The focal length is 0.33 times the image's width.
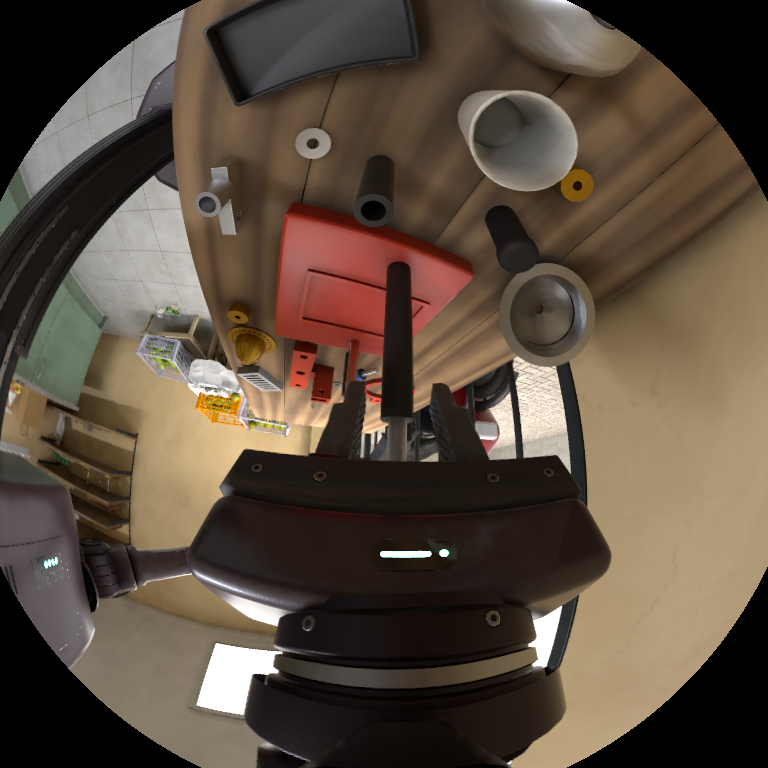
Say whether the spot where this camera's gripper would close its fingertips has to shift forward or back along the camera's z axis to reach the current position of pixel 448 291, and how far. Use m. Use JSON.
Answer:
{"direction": "forward", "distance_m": 0.066}

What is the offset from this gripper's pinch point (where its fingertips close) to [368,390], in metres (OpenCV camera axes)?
(-0.043, 0.007, 0.400)

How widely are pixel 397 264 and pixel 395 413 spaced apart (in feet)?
0.41

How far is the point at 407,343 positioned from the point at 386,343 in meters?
0.01

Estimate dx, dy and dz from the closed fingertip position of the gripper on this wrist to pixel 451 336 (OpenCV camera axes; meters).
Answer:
(0.086, -0.074, 0.184)

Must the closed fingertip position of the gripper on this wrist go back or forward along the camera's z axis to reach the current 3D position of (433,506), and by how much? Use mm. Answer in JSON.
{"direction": "back", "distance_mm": 104}

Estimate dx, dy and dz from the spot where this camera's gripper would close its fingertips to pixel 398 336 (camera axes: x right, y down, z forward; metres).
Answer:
(0.001, -0.039, 0.007)

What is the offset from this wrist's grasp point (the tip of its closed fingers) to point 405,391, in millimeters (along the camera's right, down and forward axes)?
(4, -3, -7)

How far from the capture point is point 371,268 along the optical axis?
0.21m

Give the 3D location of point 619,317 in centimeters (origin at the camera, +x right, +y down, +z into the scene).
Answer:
(29.1, -8.2, 21.4)

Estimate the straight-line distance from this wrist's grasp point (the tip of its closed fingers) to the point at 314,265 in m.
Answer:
0.14

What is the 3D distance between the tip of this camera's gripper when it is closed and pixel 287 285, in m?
0.16

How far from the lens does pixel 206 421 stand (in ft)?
6.04

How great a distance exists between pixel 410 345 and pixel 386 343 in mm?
16

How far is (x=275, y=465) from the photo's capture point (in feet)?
0.23

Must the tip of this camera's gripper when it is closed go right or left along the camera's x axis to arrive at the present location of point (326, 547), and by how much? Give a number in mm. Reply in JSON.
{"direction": "left", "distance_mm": 22}

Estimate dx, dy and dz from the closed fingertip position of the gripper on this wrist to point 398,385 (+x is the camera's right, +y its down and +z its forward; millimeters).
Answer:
(0, -7, -6)

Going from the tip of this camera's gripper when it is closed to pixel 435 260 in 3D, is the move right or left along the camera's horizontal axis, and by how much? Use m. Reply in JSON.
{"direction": "right", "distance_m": 0.034}

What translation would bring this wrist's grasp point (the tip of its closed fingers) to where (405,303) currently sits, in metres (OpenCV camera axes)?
(0.007, -0.067, 0.019)

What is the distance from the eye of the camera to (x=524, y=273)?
203 millimetres
